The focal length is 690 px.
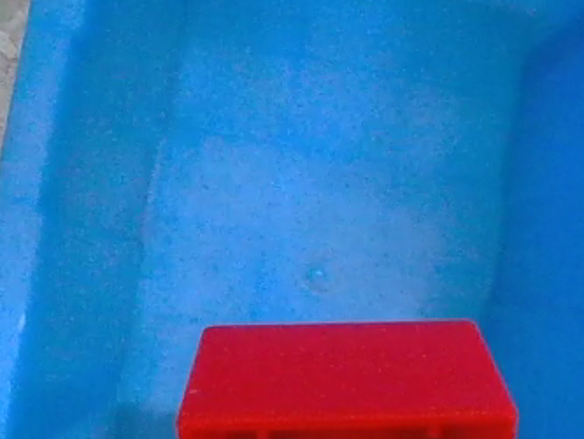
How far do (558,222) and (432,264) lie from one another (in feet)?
0.185

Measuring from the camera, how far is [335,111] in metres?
0.253

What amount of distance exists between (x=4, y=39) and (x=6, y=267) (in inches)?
5.64

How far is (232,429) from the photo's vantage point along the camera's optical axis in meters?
0.057

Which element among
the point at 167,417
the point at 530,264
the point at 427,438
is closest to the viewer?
the point at 427,438

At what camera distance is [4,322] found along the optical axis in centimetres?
13.6

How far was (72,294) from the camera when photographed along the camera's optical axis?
0.553 feet

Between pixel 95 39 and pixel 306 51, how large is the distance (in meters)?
0.111

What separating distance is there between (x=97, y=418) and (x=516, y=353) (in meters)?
0.133

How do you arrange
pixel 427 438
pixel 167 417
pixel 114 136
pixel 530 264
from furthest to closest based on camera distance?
pixel 167 417 > pixel 530 264 > pixel 114 136 > pixel 427 438

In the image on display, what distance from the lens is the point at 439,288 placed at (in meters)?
0.249

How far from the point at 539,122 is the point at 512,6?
5.0 centimetres

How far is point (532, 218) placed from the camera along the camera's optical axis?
0.739 ft

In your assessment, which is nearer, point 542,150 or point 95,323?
point 95,323

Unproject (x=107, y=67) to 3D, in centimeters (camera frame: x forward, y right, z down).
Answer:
(16.9, -4.4, -3.6)

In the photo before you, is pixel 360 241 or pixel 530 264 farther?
pixel 360 241

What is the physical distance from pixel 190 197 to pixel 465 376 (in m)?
0.194

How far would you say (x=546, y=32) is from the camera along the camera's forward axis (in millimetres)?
247

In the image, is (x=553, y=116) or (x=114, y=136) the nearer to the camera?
(x=114, y=136)

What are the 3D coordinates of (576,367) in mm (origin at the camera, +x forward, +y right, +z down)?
(175, 75, 39)

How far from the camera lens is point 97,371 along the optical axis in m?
0.206

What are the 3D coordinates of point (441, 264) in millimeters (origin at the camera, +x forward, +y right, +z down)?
(250, 55, 17)

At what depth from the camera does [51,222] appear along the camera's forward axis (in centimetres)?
14.5
